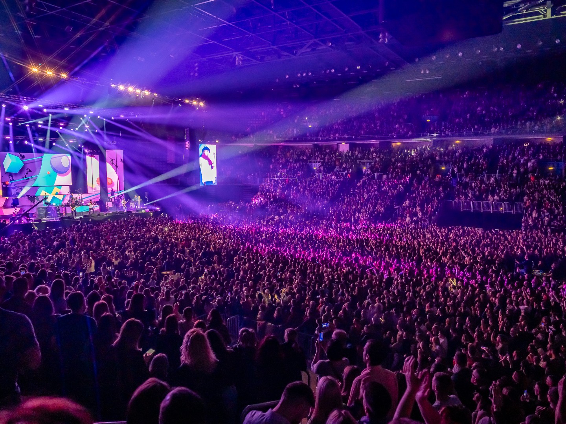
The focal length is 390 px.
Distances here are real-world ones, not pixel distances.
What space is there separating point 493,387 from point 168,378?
9.51ft

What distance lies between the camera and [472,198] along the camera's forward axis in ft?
71.8

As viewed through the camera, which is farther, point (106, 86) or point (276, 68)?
point (276, 68)

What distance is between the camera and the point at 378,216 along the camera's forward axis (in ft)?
76.2

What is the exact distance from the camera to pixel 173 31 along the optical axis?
45.9 feet

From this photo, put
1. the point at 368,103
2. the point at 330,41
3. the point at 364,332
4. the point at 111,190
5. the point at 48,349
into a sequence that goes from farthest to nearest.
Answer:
the point at 368,103 > the point at 111,190 > the point at 330,41 > the point at 364,332 > the point at 48,349

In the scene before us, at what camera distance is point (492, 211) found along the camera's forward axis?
20917mm

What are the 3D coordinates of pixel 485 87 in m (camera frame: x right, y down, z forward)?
(13.45, -8.31, 26.33)

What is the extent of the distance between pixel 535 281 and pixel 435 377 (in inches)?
296

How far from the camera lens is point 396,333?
6323mm

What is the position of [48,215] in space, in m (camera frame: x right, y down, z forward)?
(-11.87, 0.19, 19.54)

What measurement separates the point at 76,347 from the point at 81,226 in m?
13.6

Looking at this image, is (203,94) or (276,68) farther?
(203,94)

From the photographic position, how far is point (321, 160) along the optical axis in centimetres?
3079

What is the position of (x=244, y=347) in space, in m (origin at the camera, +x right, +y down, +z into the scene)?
(-0.35, 1.25, 3.60)

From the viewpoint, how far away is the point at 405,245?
1230 cm

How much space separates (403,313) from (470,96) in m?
24.7

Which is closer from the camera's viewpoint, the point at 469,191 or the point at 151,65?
the point at 151,65

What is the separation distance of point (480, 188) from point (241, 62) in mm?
14557

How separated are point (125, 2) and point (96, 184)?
1577cm

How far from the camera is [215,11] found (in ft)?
40.2

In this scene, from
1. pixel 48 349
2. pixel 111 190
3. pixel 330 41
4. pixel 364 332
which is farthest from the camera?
pixel 111 190

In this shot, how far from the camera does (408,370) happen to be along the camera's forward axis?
97.5 inches
